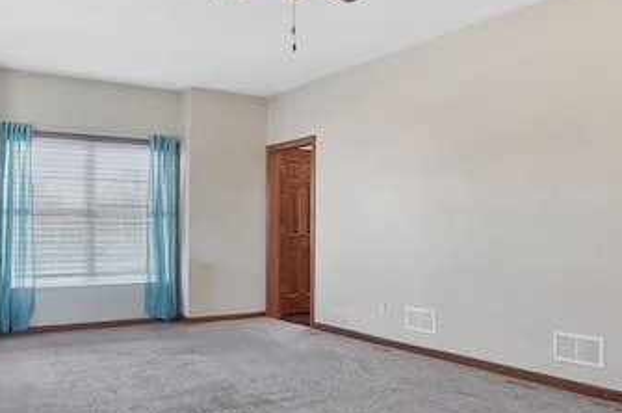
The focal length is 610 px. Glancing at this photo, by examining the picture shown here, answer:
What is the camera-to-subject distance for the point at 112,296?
726 cm

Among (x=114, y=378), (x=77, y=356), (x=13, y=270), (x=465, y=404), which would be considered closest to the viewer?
(x=465, y=404)

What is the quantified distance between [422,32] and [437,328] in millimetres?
2475

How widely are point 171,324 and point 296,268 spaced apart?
65.2 inches

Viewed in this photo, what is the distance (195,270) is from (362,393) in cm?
369

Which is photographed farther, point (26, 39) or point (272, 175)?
point (272, 175)

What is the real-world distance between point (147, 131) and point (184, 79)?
85 centimetres

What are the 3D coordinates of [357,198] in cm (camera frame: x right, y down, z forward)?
(48, -8, 612)

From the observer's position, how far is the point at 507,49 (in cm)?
448

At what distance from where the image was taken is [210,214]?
24.3 ft

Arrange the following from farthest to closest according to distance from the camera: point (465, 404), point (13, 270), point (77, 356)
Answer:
1. point (13, 270)
2. point (77, 356)
3. point (465, 404)

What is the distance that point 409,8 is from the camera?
4.48 m

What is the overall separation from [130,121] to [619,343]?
5.72m

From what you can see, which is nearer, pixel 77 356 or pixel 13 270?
pixel 77 356

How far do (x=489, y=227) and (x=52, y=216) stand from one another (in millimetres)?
4716

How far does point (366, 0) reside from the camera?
172 inches

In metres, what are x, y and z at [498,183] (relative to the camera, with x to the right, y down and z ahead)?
(1.43, -0.18, 4.52)

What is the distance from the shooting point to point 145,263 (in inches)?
292

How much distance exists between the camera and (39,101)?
693cm

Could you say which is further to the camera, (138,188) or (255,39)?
(138,188)

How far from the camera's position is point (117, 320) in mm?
7266

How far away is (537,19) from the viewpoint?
4244mm

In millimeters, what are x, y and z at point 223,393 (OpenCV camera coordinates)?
(-562, 1243, 4177)
